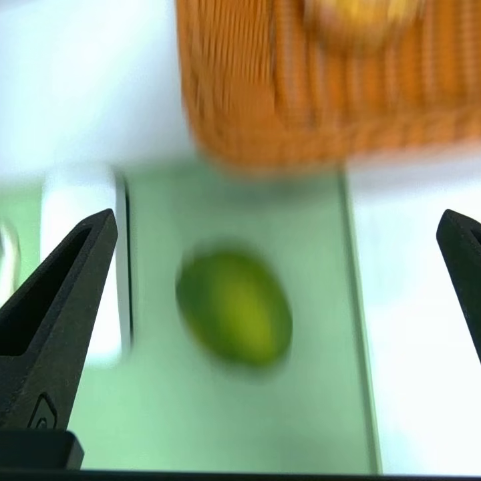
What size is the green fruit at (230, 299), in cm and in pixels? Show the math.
Actual size ≈ 7.3 cm
Edge pixels: (209, 253), (261, 366)
Size in the image = √((261 - 209)² + (366 - 253)²) = 124 px
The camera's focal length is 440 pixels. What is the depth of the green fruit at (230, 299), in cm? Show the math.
Depth = focal length · actual size / size in the image = 440 · 7.3 / 124 = 25.9 cm
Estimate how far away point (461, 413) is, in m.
0.27
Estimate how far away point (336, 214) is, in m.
0.29
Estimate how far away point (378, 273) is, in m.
0.29
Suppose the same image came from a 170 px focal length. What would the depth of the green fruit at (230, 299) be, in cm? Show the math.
Depth = focal length · actual size / size in the image = 170 · 7.3 / 124 = 10.0 cm
